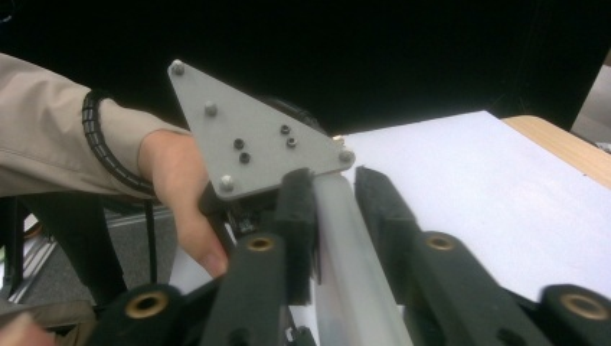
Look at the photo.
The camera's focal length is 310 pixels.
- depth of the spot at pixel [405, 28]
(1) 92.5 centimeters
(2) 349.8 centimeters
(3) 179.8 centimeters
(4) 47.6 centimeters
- 1
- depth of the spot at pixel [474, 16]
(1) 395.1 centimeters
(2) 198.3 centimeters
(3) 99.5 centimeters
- 3
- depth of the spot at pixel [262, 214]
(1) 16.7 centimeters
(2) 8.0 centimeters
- 1
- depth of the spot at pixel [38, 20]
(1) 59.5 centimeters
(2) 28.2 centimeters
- 1
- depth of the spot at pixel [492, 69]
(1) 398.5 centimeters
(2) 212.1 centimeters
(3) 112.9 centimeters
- 3
